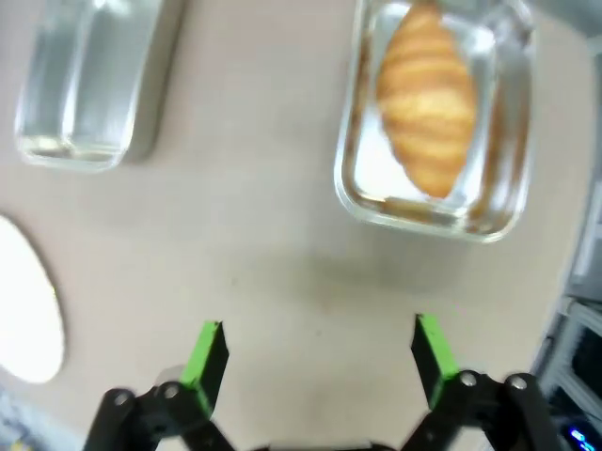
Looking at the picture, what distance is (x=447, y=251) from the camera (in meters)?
0.255

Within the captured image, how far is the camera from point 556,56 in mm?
213

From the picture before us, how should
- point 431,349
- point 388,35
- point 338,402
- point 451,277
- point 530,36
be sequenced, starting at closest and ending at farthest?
point 431,349
point 530,36
point 388,35
point 451,277
point 338,402

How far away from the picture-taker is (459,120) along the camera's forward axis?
0.193 m

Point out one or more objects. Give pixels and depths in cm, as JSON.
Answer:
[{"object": "container", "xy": [357, 179], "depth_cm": 24.6}]

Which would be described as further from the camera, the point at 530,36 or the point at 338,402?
the point at 338,402

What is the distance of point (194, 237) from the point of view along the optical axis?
10.57 inches

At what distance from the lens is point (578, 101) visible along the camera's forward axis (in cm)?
21.8

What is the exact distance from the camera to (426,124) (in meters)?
0.196

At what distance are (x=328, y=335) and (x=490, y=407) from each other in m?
0.200

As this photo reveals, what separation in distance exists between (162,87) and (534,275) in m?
0.354

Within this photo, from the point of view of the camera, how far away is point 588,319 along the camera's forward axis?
949mm

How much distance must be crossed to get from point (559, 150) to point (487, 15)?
13.2 centimetres

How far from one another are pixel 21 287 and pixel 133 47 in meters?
0.287

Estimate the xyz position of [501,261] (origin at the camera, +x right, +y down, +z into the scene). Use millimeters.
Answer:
(170, 24, 253)

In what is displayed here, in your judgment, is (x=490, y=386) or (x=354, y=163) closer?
(x=490, y=386)

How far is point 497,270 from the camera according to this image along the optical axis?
0.835 ft

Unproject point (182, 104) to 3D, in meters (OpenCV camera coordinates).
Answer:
(-0.096, -0.103, 0.248)
